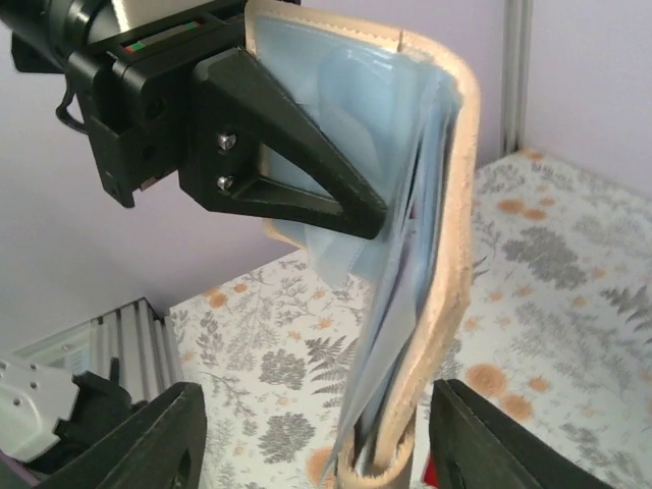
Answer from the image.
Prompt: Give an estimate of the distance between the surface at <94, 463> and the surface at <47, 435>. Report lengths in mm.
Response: 366 mm.

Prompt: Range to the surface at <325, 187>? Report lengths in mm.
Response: 153 mm.

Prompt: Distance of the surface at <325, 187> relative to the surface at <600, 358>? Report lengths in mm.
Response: 460 mm.

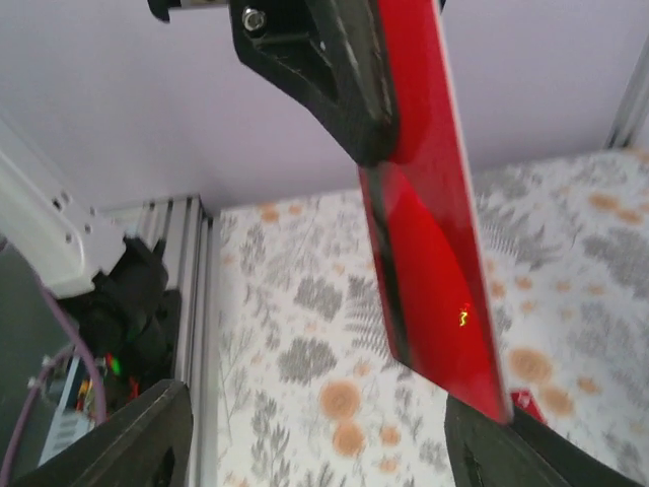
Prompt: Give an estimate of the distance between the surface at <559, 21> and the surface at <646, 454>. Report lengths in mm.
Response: 553 mm.

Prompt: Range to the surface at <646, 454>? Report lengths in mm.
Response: 373 mm.

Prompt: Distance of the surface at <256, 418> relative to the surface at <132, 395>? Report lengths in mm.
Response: 125 mm.

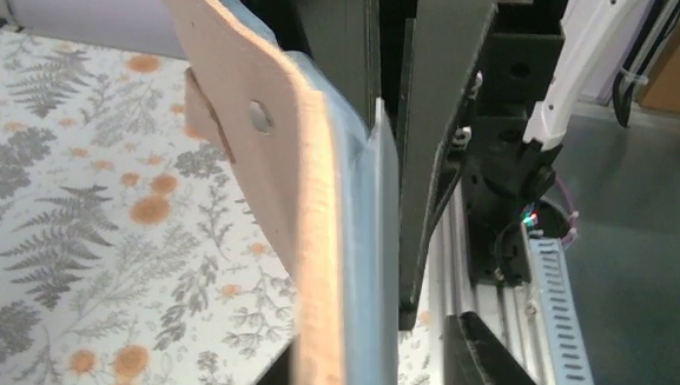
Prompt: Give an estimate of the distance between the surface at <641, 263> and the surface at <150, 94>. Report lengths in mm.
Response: 685 mm.

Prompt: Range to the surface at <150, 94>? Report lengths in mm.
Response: 729 mm.

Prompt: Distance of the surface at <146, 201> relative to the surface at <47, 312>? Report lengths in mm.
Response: 149 mm.

